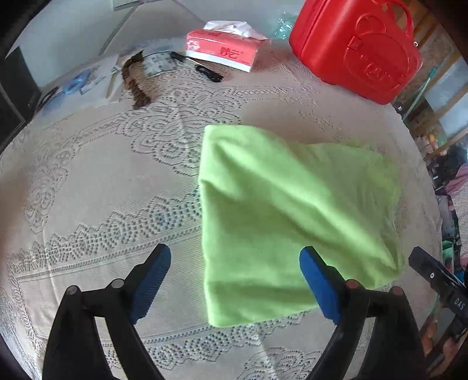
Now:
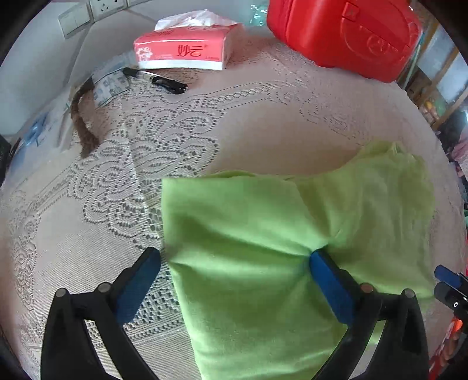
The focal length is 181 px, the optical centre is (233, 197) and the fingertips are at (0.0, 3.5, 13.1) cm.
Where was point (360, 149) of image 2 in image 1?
[339, 142]
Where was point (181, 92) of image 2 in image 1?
[218, 81]
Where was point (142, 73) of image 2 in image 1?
[188, 60]
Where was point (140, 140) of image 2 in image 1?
[186, 106]
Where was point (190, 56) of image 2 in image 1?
[228, 57]
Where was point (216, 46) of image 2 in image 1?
[249, 54]
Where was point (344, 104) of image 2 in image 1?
[335, 112]
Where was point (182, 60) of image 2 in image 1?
[221, 58]
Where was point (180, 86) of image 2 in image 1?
[218, 77]
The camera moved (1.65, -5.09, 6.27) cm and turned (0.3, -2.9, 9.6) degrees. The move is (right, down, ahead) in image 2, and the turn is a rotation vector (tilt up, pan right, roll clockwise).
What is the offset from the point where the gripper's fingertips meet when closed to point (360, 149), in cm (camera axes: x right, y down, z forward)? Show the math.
Same point in image 1: (339, 142)
Lens distortion: too large to triangulate
Depth ~ 15.8 cm
Right of the camera ~ 14.1 cm
Down from the camera ~ -5.3 cm
From the fingertips = (right, down, depth) - fingertips = (14.1, -5.3, 15.8) - (0.0, 3.5, 13.1) = (14.1, -8.8, 2.7) cm
Between the fingers? no
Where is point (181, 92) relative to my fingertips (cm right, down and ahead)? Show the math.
Same point in image 1: (218, 81)
Lens distortion: large, but it mostly cancels out here
Corrected for the turn = (218, 81) rotated by (-0.3, 2.9, -9.6) degrees = (208, 86)
Parallax in x = 208 - 181 = 27 px
Pixels from centre = 208 - 233 = -25 px
Depth = (focal length * move right - pixels from centre * move ahead) / parallax = (181 * 1.65 - (-25) * 6.27) / 27 = (298.65 - (-156.75)) / 27 = 455.4 / 27 = 16.9 cm
Right of the camera ~ -5.8 cm
Down from the camera ~ -11.7 cm
From the fingertips = (right, down, depth) - fingertips = (-5.8, -11.7, 16.9) - (0.0, 3.5, 13.1) = (-5.8, -15.2, 3.8) cm
Between the fingers? no
